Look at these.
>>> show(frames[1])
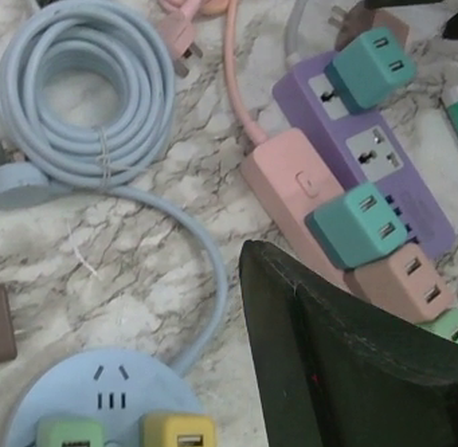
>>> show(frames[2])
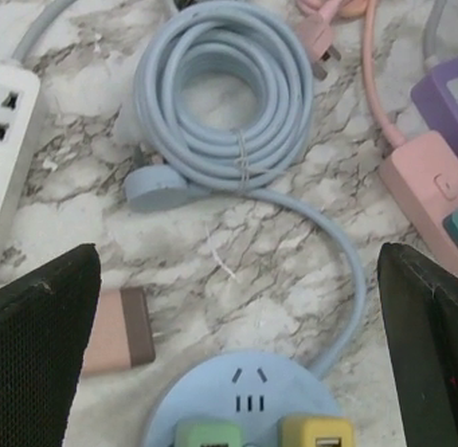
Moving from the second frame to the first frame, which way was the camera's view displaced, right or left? right
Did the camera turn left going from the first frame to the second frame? yes
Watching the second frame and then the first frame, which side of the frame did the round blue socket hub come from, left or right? right
